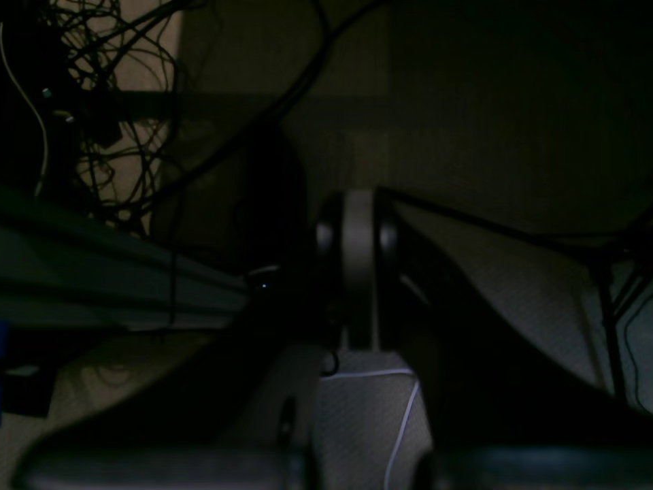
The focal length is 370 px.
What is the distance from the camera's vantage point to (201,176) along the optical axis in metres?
0.789

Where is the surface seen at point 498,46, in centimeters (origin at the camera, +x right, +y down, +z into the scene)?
(37.2, -42.8, 76.9)

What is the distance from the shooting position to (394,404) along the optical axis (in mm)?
686

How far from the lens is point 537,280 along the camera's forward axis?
2.195 ft

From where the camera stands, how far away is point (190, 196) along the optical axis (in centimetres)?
78.4

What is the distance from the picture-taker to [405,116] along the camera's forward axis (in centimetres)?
75.4

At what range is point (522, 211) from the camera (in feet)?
2.282

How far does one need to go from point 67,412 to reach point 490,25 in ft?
3.793

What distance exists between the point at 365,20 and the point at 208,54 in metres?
0.351

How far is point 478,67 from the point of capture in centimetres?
76.2

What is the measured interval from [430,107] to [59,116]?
2.376 feet

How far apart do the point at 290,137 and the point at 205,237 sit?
261 millimetres

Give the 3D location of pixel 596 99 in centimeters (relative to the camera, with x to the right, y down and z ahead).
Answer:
(56.8, -30.7, 72.7)

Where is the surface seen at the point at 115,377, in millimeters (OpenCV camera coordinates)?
(-394, 250, 744)

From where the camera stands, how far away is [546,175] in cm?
70.5

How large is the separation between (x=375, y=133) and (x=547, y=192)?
363mm

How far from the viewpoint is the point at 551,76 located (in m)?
0.746
